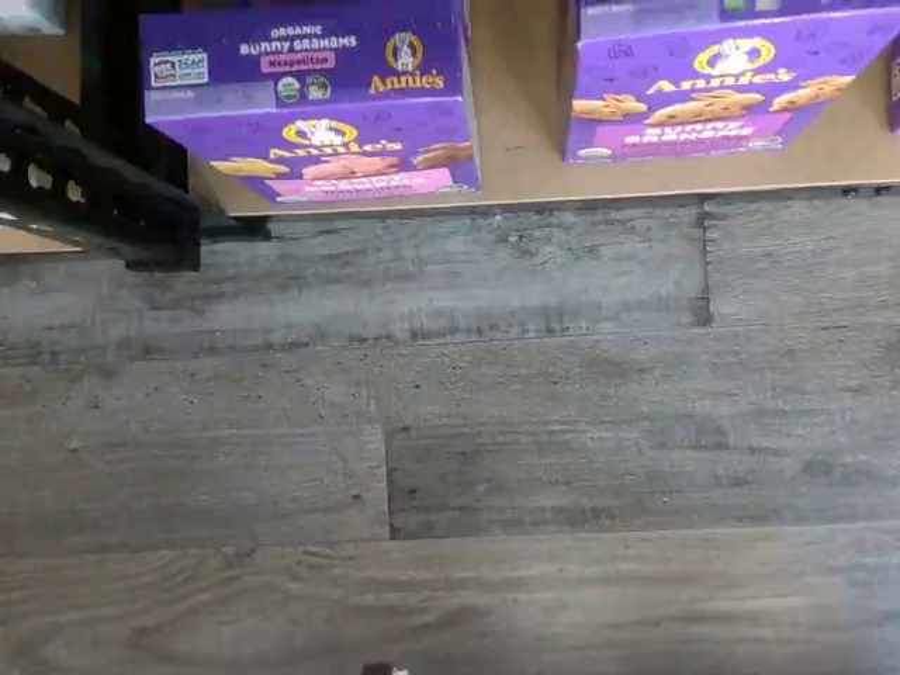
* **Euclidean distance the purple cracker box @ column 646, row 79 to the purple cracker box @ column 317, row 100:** 15.3 cm.
